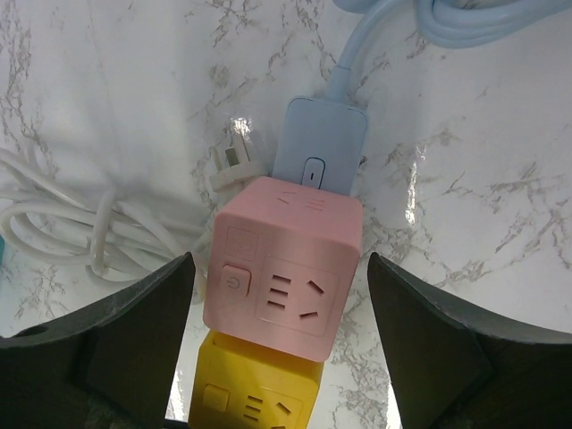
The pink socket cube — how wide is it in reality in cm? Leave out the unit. 5.8
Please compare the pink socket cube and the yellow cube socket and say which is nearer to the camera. pink socket cube
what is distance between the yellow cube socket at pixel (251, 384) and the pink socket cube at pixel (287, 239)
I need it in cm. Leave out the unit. 7.7
